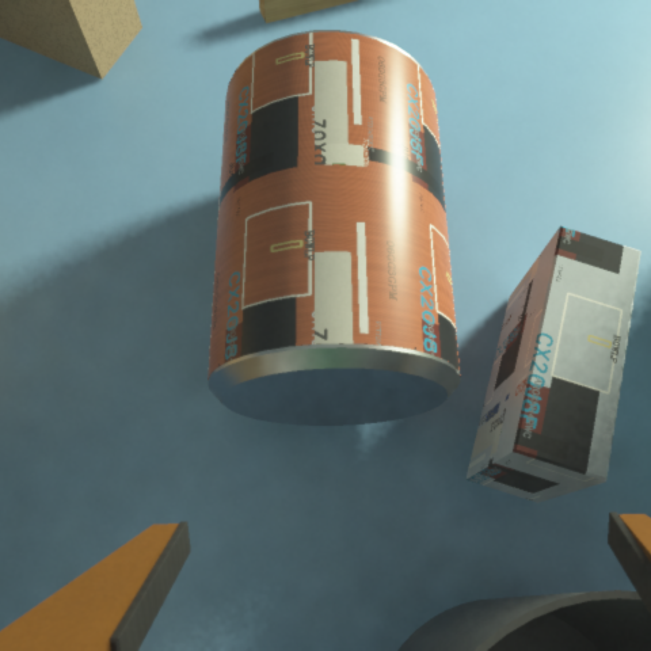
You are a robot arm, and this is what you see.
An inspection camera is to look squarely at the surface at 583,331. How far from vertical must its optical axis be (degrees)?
0
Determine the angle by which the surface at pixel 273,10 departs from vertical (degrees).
0
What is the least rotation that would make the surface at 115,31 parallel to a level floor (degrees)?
90
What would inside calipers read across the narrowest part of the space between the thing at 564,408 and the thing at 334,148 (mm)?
16
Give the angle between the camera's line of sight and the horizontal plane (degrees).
69
